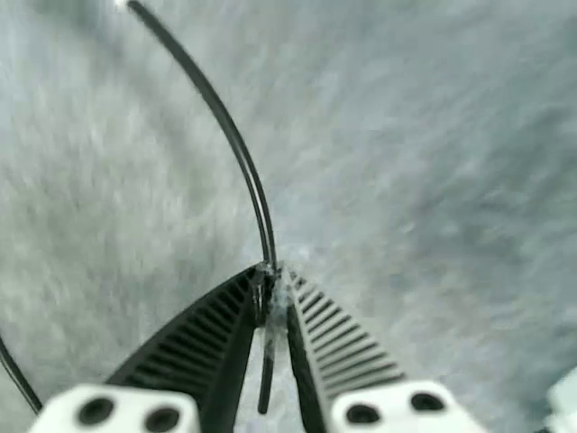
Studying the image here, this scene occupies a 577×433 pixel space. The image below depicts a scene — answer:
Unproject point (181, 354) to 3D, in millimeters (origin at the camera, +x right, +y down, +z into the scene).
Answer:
(-24, 31, 91)

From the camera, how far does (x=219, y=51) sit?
143mm

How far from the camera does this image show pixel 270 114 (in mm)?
147

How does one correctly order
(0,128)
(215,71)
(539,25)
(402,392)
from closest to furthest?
(402,392)
(539,25)
(215,71)
(0,128)

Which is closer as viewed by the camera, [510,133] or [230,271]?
[510,133]

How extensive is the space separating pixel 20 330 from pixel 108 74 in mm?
135

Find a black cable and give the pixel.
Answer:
(226, 126)

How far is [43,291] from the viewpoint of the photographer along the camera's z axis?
0.190 meters

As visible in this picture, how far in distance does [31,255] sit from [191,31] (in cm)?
12.4

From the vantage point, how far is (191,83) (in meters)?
0.148

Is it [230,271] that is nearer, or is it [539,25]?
[539,25]

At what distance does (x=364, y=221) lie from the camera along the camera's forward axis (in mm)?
154

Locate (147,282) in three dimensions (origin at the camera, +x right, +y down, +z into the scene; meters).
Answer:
(-0.062, 0.029, 0.179)

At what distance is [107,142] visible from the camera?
0.528ft

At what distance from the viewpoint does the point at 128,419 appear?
6.9 centimetres

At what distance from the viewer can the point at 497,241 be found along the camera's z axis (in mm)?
147
